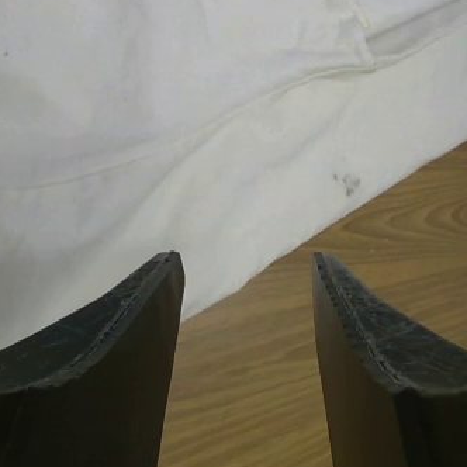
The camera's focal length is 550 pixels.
* **fingertip advance needed to reach the white cloth at (169,75):** 11.8 centimeters
* **the white cloth at (169,75) side relative to gripper (left/right):** left
